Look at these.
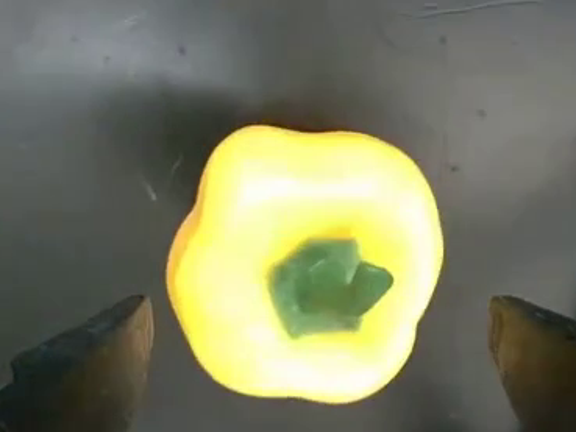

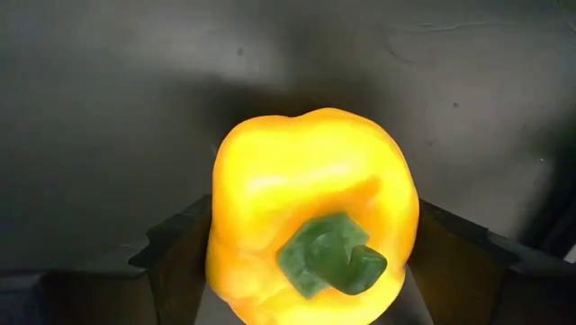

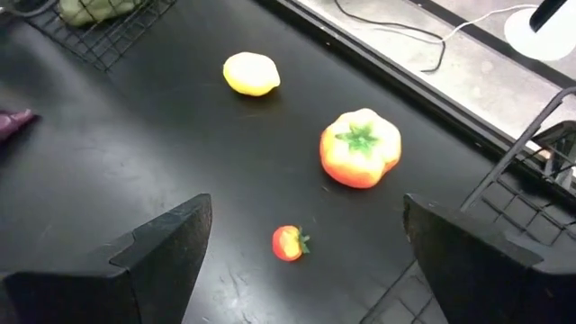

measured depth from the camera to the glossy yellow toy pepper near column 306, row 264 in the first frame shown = 12.8 centimetres
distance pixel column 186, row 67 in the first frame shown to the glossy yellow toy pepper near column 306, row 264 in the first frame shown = 9.6 centimetres
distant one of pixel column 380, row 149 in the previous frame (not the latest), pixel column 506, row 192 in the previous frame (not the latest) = pixel column 506, row 192 in the previous frame (not the latest)
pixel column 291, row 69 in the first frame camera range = 18.6 centimetres
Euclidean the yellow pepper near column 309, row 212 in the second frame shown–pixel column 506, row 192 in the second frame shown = 14.7 centimetres
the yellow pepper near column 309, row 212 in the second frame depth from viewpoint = 8.4 centimetres
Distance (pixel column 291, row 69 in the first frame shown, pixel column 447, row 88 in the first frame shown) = 5.8 centimetres
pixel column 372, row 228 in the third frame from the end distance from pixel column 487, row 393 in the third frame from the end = 15.6 centimetres
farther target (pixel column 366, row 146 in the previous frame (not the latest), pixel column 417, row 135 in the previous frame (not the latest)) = pixel column 417, row 135 in the previous frame (not the latest)
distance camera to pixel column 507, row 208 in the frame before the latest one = 17.2 centimetres
